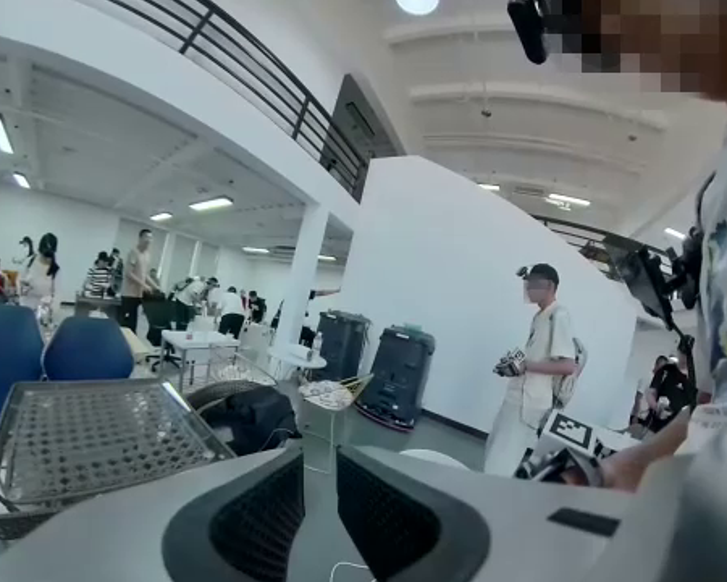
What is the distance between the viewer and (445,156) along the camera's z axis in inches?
263.37

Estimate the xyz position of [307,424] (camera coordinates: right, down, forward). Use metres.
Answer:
(-0.499, 1.270, 2.058)

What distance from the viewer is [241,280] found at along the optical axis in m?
5.48

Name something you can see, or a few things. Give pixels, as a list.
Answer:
- mesh table (88,435)

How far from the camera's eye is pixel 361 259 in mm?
3765

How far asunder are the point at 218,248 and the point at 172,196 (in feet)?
5.56

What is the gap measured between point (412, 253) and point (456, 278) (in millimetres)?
693

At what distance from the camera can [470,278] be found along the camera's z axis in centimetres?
321.2

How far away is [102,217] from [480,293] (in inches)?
301.78

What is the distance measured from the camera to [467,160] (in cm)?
660.2

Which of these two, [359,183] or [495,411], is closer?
[495,411]

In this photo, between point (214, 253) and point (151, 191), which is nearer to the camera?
point (151, 191)

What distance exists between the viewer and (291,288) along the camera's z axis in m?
3.06

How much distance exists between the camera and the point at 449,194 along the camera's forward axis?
11.426 ft

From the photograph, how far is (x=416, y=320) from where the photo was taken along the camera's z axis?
331.6cm

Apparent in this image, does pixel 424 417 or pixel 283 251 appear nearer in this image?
pixel 424 417

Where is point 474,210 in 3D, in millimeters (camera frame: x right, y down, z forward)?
(1534, -1113, 3333)

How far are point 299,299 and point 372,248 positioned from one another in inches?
54.67
